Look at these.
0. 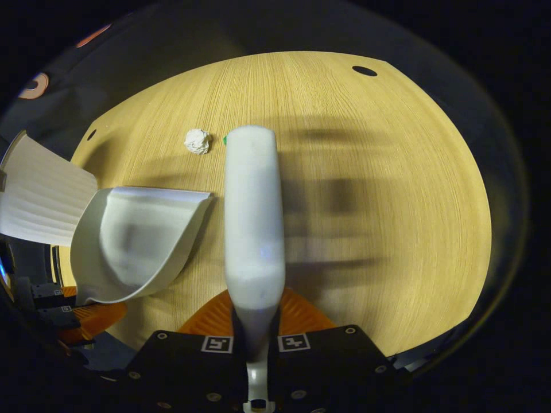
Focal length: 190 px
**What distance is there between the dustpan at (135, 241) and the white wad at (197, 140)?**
18.3 cm

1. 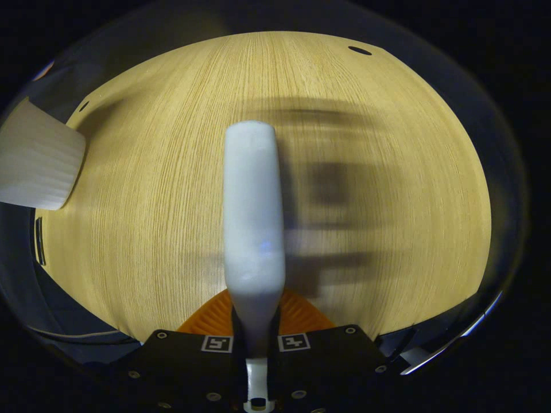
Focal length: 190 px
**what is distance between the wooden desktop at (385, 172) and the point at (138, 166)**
28.3 cm

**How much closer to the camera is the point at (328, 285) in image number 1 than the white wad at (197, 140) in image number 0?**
6.9 cm

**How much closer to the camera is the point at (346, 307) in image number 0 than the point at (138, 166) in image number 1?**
2.5 cm

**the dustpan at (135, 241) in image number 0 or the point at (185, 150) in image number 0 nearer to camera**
The dustpan at (135, 241) in image number 0

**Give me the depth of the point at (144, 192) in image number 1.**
17.0 cm

